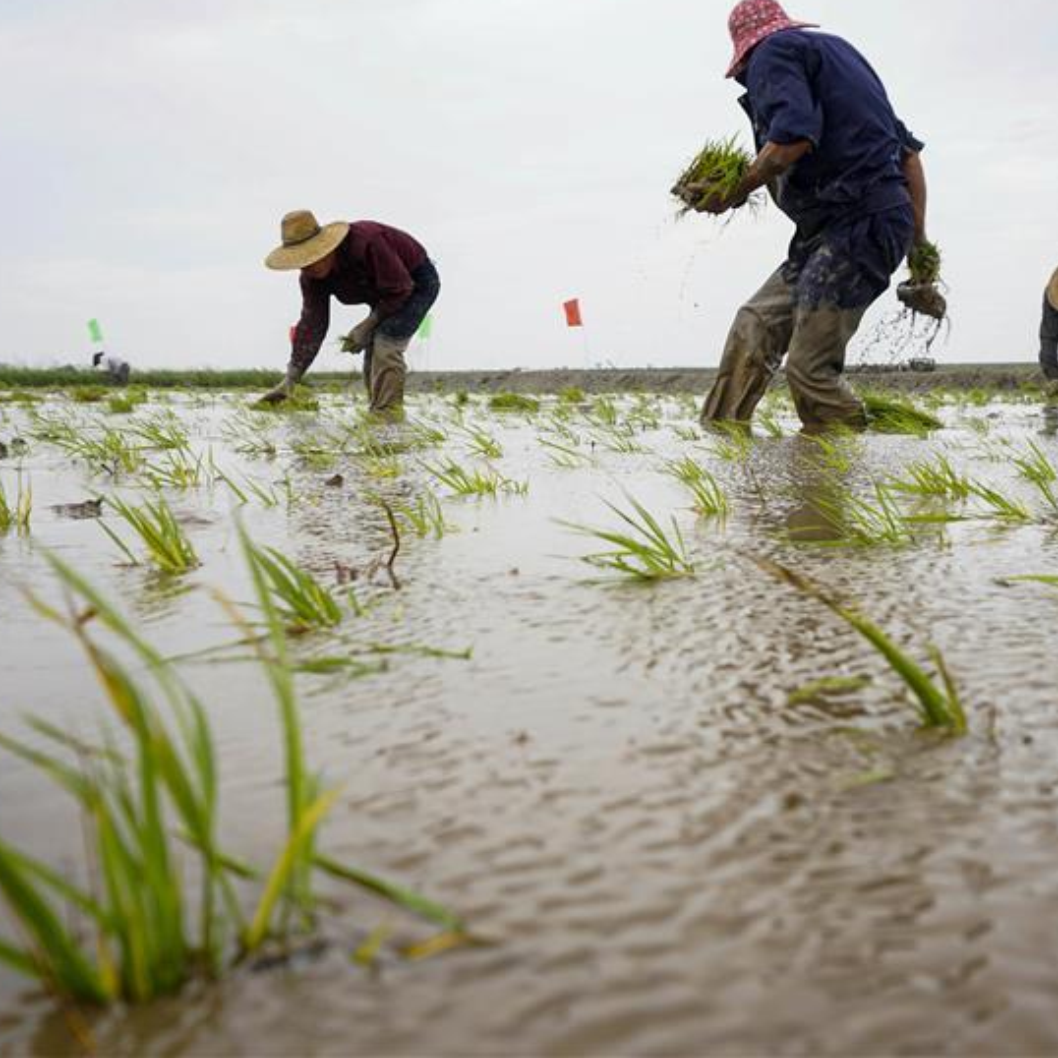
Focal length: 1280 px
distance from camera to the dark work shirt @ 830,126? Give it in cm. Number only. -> 429.5
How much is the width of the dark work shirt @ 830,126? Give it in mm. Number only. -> 466
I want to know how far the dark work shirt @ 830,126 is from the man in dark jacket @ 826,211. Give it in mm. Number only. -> 279
